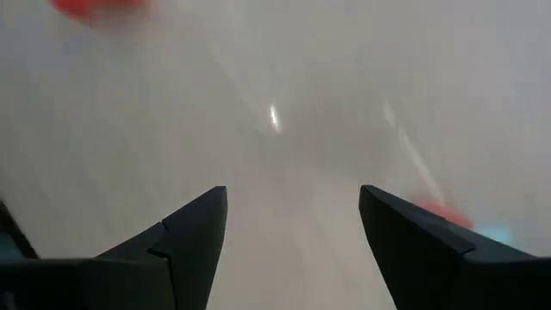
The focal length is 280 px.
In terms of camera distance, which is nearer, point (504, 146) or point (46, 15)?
point (504, 146)

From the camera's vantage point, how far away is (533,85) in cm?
18.7

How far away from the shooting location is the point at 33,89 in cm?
25.5

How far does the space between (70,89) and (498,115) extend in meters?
0.346

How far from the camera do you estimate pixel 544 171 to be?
19.4cm

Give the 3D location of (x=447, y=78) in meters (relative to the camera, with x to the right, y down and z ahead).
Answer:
(0.123, -0.052, 0.196)

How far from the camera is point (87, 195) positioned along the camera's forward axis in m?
0.263

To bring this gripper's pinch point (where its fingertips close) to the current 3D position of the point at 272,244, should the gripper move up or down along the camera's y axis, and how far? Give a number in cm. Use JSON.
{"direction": "down", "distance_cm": 6.0}

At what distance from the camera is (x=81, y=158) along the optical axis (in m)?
0.257

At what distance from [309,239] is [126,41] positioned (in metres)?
0.226

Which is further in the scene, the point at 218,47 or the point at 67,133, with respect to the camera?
the point at 67,133

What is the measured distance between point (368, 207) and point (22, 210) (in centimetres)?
34.0

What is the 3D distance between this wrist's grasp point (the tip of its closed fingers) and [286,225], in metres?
0.131

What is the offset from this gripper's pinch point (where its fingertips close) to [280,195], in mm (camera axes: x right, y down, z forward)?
(-5, 16, 121)

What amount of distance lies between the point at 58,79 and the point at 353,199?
0.914 ft

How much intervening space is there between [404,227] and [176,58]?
0.212 m

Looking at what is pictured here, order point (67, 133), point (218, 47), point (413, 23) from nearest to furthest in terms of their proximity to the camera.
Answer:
point (413, 23)
point (218, 47)
point (67, 133)

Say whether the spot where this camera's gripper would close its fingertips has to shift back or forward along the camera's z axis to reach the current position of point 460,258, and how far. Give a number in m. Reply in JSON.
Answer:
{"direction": "back", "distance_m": 0.049}

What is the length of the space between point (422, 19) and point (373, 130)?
0.083 metres

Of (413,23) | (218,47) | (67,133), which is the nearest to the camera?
(413,23)

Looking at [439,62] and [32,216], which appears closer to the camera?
[439,62]

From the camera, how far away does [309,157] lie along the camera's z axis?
22.1cm

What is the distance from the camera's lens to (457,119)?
19.9cm

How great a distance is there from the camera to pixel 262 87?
8.63 inches

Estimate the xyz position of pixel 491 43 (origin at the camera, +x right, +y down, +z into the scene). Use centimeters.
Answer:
(14.9, -7.4, 18.8)

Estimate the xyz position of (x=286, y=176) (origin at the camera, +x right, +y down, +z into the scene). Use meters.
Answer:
(0.010, 0.020, 0.227)

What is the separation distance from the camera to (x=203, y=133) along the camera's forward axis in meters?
0.233
